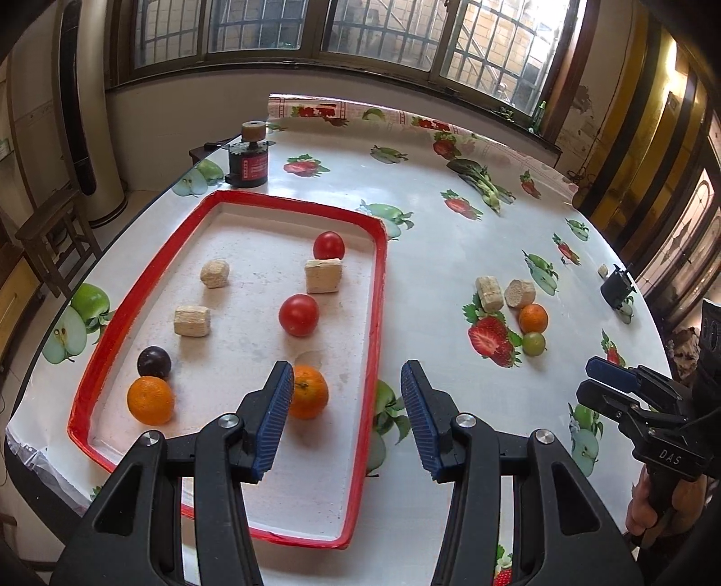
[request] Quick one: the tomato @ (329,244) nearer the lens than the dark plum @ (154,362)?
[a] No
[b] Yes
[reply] a
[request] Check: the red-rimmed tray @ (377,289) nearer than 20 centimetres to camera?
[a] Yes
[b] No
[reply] b
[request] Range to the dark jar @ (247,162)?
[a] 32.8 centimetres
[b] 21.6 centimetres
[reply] a
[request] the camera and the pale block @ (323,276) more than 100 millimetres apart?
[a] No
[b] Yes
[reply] b
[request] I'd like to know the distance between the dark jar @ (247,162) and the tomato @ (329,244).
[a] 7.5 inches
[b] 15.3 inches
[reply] a
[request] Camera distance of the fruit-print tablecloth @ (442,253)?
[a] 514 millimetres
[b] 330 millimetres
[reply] b
